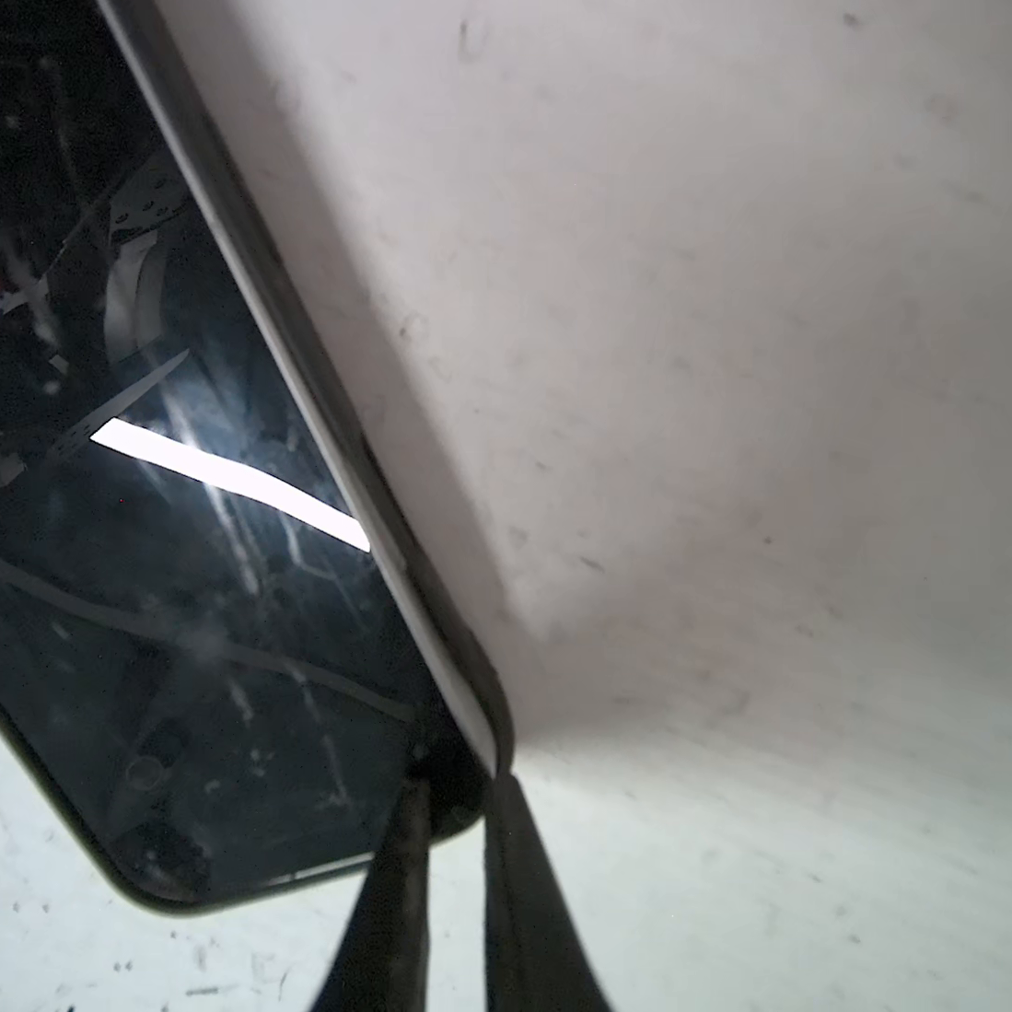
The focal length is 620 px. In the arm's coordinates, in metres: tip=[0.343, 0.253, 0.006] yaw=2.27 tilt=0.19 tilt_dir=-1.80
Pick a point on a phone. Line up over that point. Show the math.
Phone: at (110, 481)
Where the gripper would land: (449, 804)
Error right in the image ≈ -0.041 m
Error up in the image ≈ 0.050 m
Image right, in the arm's axes = (cos(yaw), sin(yaw)) = (cos(2.27), sin(2.27)) = (-0.644, 0.765)
Image up, in the arm's axes = (-sin(yaw), cos(yaw)) = (-0.765, -0.644)
Move = error right × image right + error up × image up = -0.041 × (-0.644, 0.765) + 0.050 × (-0.765, -0.644) = (-0.012, -0.064) m
New position = tip + move = (0.343, 0.253) + (-0.012, -0.064) = (0.331, 0.189) m
Length of the move = √((-0.012)² + (-0.064)²) = 0.065 m
Lined up already (within 0.02 m)? 0.065 ≥ 0.02, so no
